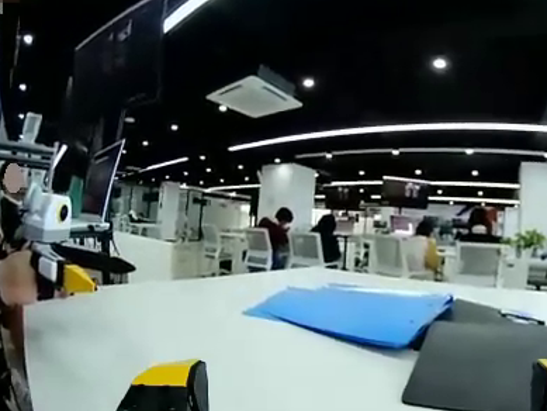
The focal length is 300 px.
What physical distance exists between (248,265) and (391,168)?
3797 mm

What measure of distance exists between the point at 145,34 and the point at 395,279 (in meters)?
1.25

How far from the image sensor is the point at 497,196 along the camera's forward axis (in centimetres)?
526.4

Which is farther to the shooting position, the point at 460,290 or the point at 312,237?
the point at 312,237

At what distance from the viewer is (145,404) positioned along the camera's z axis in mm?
77

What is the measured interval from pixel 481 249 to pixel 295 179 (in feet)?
13.62

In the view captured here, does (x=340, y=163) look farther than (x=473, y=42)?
Yes

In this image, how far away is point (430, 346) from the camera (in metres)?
0.34

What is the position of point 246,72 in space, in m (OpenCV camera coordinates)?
(-0.450, -1.746, 3.686)

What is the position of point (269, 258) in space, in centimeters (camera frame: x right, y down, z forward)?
(-6.6, 68.9, 390.7)

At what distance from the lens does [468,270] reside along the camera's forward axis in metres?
2.29

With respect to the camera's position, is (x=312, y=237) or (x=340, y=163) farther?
(x=340, y=163)

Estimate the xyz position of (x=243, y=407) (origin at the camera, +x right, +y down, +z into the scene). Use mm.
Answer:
(-44, 195, 247)

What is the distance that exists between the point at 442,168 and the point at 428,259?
3.75 m

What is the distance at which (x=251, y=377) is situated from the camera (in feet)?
1.03

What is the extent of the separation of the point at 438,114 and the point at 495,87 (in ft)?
3.83

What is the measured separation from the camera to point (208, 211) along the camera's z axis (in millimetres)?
6197

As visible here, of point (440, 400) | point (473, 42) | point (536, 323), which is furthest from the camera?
point (473, 42)

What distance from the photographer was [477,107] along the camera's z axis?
11.784ft

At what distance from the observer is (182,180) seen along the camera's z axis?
6.68 m

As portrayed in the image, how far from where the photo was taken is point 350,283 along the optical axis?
974 mm

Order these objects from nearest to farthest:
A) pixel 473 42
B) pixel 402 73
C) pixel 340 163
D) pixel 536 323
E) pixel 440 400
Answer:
pixel 440 400 < pixel 536 323 < pixel 473 42 < pixel 402 73 < pixel 340 163

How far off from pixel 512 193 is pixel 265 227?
5542mm
